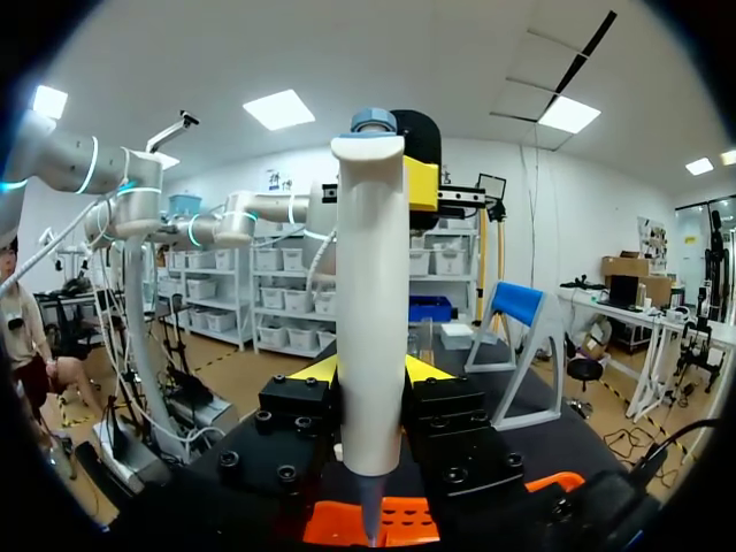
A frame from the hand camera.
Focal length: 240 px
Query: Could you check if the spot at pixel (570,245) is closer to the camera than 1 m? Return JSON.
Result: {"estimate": false}
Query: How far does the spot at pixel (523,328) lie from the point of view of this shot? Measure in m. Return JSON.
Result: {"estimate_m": 2.459}
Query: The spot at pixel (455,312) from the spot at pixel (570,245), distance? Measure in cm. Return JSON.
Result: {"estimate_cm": 188.2}
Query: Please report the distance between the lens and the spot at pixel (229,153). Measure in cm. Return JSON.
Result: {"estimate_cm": 281.7}
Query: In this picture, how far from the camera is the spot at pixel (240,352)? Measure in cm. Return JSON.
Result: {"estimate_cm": 243.6}
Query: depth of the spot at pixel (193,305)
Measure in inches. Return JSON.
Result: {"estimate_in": 113.8}
